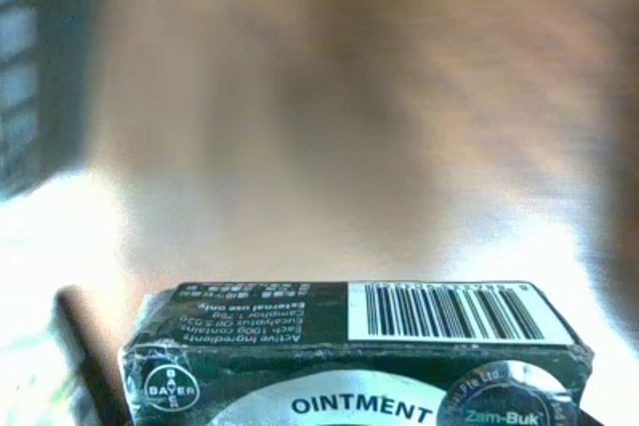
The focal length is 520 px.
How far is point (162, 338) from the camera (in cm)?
6.8
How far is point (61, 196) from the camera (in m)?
0.489
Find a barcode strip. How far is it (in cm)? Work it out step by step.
Pixel: (474, 311)
Edge pixels: (365, 311), (529, 313)
Size in pixels = sqrt((529 - 365)^2 + (313 - 311)^2) = 164 px
Physical size: about 2.3 cm
Depth = focal length * physical size / size in pixels = 520 * 2.3 / 164 = 7.3 cm
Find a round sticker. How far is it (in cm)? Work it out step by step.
Pixel: (506, 415)
Edge pixels: (438, 418), (575, 418)
Size in pixels = 575 - 438 = 137 px
Physical size: about 1.8 cm
Depth = focal length * physical size / size in pixels = 520 * 1.8 / 137 = 6.8 cm
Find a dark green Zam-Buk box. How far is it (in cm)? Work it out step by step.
Pixel: (357, 407)
Edge pixels: (132, 409), (577, 409)
Size in pixels = 577 - 132 = 445 px
Physical size: about 5.9 cm
Depth = focal length * physical size / size in pixels = 520 * 5.9 / 445 = 6.9 cm
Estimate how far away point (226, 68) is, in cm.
22.6
